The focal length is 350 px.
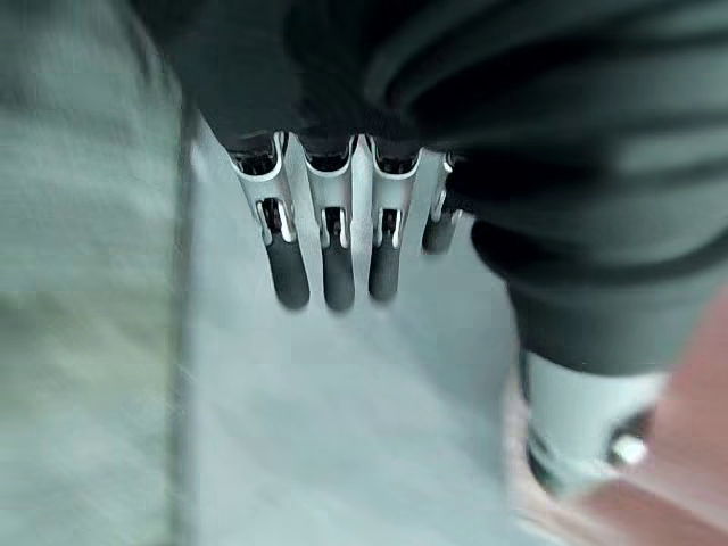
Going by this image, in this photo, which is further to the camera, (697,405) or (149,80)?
(149,80)

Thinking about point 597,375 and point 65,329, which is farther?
point 65,329

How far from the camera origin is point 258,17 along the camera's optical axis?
6.0 cm

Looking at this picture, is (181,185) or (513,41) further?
(181,185)

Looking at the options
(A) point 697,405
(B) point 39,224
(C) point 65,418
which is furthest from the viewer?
(C) point 65,418

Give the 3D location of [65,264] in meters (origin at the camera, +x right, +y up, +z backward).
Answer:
(-0.444, 0.041, -0.514)

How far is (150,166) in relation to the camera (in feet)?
1.795

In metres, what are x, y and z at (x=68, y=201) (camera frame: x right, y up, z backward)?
(-0.420, 0.126, -0.492)

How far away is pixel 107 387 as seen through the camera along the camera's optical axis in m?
0.616

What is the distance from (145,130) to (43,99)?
0.115 metres

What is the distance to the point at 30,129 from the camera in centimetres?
43.7

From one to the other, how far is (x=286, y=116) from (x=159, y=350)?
69.7 cm

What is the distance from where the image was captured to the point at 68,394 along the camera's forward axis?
0.575 meters

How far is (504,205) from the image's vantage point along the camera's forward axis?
0.069m

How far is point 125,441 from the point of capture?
67.5 cm

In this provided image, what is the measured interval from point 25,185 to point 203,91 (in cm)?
55.9

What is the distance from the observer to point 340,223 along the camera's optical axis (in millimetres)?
155

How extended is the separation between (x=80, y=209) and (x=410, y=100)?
0.614 metres

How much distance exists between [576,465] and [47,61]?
0.663 meters

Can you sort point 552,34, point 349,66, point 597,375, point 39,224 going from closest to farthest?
1. point 552,34
2. point 349,66
3. point 597,375
4. point 39,224

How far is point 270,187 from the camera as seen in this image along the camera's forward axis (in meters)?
0.130

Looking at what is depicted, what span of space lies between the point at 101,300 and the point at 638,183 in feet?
2.276

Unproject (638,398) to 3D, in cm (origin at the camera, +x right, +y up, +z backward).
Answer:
(9.0, -3.6, -12.1)
